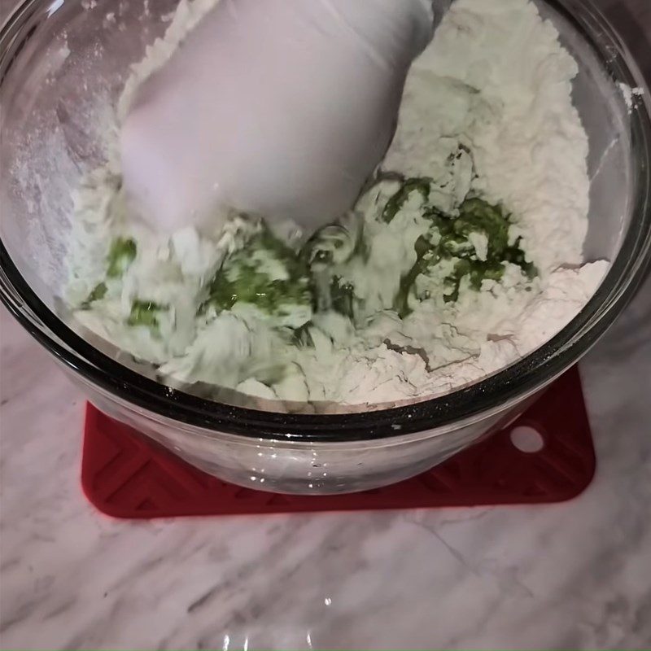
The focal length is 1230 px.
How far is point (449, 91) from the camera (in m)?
0.440
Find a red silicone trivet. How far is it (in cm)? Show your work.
Pixel: (452, 482)
Edges: (85, 487), (594, 458)
Size in the image = √((594 − 85)² + (487 − 458)²) = 510 px
Actual size ≈ 18.0 cm
Depth = focal length × actual size ÷ size in the image = 1230 × 18.0 ÷ 510 = 43.4 cm
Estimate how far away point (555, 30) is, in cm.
42.9
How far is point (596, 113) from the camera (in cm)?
42.3
